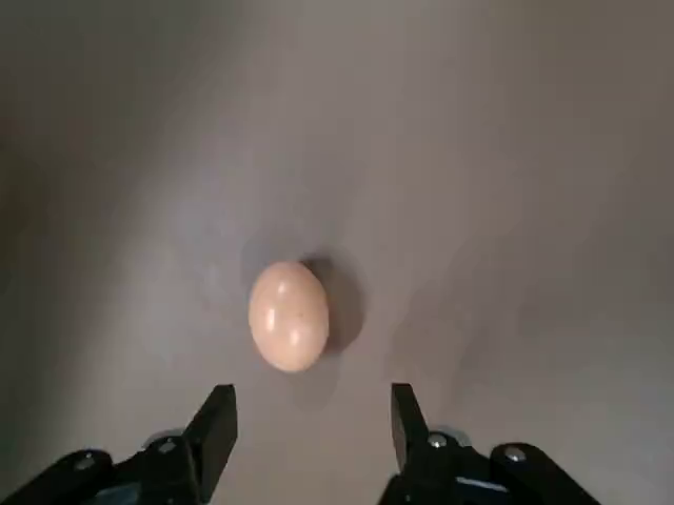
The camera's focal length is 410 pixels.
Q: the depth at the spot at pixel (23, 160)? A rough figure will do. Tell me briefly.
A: Looks like 278 millimetres.
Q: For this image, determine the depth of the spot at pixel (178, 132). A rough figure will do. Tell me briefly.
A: The camera is 251 millimetres from the spot at pixel (178, 132).
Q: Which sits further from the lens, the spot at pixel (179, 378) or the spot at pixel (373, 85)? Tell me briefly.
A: It would be the spot at pixel (179, 378).
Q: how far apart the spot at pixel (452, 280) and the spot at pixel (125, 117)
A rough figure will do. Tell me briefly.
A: 226 millimetres or so.
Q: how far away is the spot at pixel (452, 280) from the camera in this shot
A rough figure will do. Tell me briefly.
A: 221 millimetres from the camera.
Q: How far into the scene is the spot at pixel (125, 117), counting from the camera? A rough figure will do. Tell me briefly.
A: I'd say 259 millimetres.
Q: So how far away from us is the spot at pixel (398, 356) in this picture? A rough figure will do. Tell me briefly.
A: About 230 millimetres.
